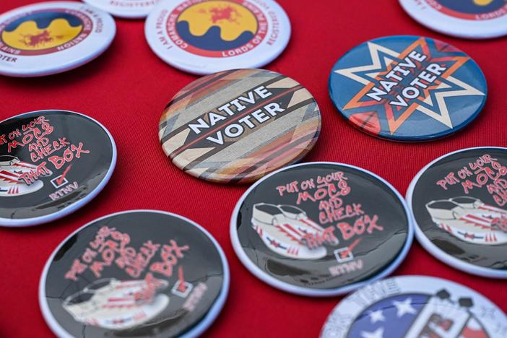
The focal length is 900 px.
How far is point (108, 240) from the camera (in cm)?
27.9
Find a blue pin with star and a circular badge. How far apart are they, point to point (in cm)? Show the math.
Blue pin with star: pixel (408, 88), depth ≈ 32.3 cm
Circular badge: pixel (321, 228), depth ≈ 28.1 cm
Offset in the image plane ≈ 5.9 cm
Depth offset = 32.3 - 28.1 = 4.2 cm
Straight-line distance = √(offset in the image plane² + depth offset²) = √(5.9² + 4.2²) = 7.2 cm
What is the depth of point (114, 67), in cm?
34.7
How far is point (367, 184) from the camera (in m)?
0.293
